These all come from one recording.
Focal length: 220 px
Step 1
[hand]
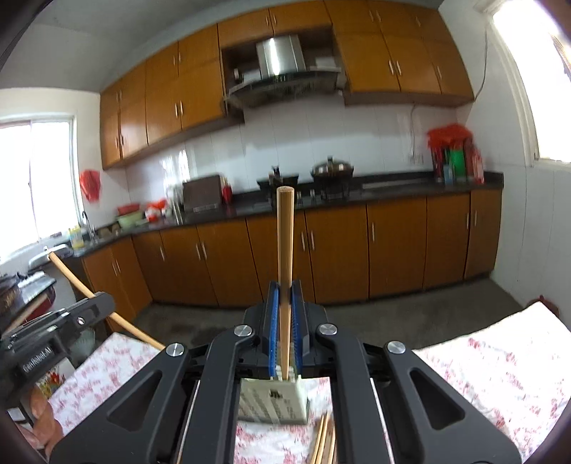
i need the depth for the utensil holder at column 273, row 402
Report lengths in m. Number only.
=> 0.22
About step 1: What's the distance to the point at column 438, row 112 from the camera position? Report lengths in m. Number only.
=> 1.44
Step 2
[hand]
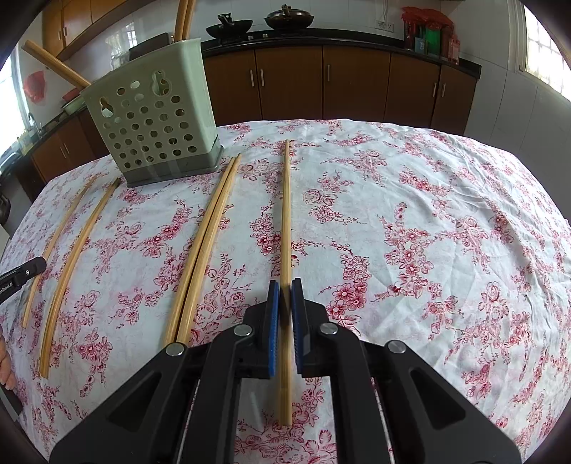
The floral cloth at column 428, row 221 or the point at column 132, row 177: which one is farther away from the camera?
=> point at column 132, row 177
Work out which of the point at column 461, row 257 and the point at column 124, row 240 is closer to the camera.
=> point at column 461, row 257
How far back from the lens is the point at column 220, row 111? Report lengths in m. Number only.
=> 1.20
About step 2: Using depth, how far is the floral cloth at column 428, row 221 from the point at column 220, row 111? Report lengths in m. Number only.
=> 1.38
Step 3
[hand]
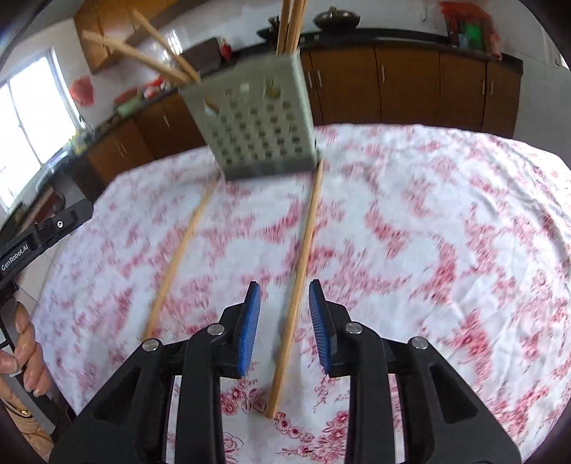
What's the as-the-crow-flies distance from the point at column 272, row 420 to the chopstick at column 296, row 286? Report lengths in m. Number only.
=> 0.10
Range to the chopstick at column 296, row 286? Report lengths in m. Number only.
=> 0.17
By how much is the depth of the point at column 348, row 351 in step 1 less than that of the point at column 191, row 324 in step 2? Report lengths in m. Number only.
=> 0.05
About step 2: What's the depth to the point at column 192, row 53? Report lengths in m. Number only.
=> 0.13
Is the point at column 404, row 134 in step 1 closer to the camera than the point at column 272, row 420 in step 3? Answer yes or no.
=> No
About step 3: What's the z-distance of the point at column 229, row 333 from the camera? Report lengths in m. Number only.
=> 0.08
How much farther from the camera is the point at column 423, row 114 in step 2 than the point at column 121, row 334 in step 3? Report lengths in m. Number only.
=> 0.97
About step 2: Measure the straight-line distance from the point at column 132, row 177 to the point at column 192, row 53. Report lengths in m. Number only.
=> 0.16
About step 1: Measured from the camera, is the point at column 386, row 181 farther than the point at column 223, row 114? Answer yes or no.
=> Yes
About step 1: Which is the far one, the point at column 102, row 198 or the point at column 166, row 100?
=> point at column 102, row 198
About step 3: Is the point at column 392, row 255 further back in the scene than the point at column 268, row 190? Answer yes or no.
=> No
